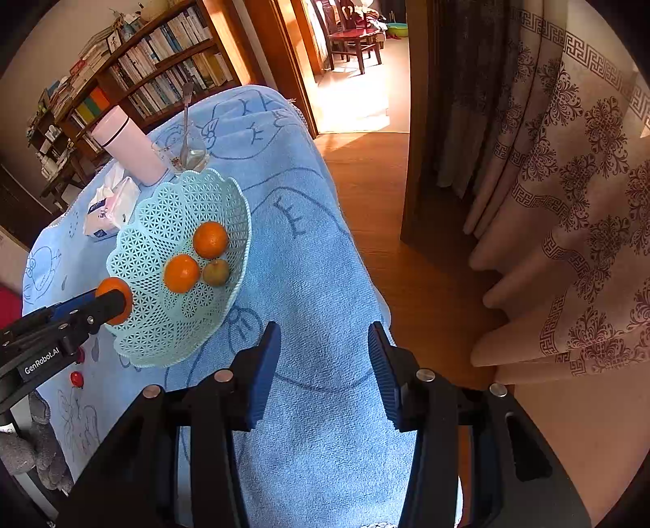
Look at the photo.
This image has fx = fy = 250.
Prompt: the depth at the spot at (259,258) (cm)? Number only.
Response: 23.0

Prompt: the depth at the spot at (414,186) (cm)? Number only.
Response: 67.8

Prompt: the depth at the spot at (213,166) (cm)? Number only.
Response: 32.0

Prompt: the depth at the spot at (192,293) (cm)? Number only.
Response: 24.3

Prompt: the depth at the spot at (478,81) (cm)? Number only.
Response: 50.1

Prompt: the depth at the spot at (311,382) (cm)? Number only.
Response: 17.6

